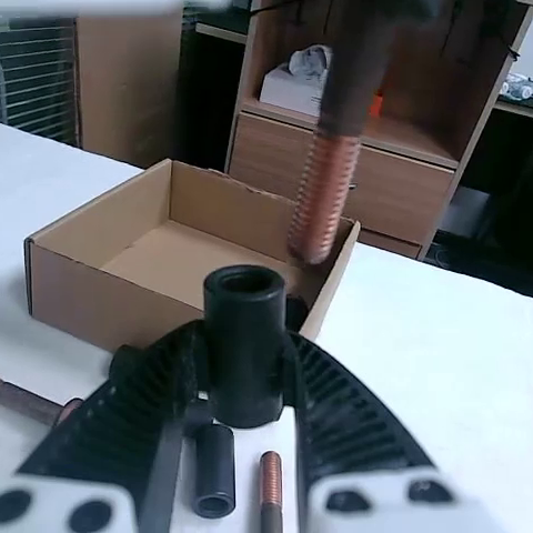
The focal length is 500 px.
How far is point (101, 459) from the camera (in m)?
0.08
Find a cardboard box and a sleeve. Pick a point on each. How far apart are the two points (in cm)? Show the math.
Cardboard box: pixel (94, 297), depth ≈ 25.5 cm
Sleeve: pixel (245, 344), depth ≈ 11.8 cm
Difference across the image ≈ 8.1 cm
Depth difference = 25.5 − 11.8 = 13.7 cm
Total distance = √(difference across the image² + depth difference²) = √(8.1² + 13.7²) = 15.9 cm
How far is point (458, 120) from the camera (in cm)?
118.7
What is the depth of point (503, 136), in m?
1.67
